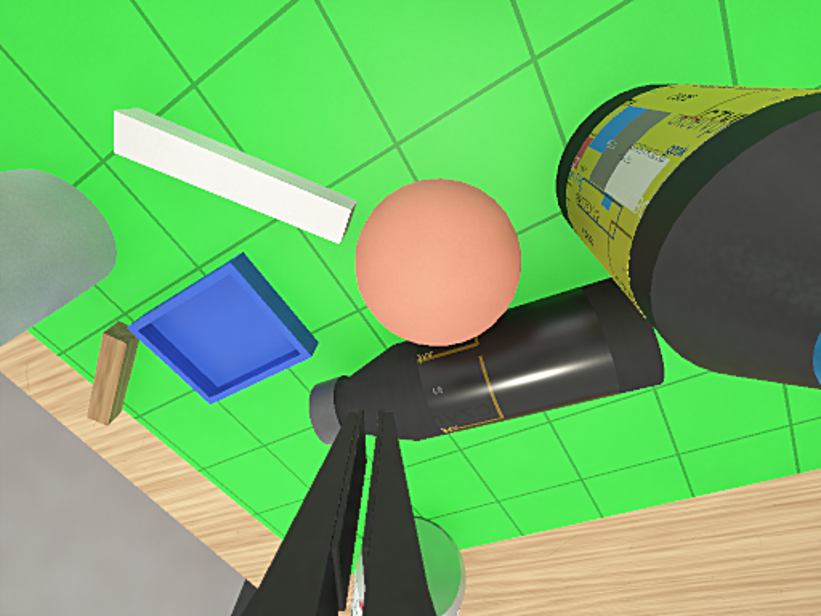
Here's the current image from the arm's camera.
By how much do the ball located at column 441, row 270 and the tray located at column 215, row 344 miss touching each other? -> 0.052 m.
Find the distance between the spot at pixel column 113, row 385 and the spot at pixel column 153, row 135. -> 0.139 m.
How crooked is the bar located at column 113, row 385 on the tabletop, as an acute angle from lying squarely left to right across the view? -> 60 degrees.
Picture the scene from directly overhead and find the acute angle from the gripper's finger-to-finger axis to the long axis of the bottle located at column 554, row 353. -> 23 degrees.
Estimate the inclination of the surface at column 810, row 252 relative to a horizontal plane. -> 57 degrees.
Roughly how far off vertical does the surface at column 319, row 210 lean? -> 90 degrees.
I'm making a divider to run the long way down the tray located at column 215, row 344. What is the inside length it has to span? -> 0.061 m.
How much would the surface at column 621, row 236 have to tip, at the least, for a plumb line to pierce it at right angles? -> 90 degrees.
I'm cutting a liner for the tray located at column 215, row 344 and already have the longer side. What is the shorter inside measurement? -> 0.048 m.
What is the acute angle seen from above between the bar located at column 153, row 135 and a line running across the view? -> 22 degrees.
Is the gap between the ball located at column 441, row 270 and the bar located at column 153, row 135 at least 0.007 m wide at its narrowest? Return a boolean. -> True
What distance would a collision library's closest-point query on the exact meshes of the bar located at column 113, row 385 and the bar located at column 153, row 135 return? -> 0.092 m.
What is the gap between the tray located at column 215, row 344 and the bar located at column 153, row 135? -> 0.027 m.
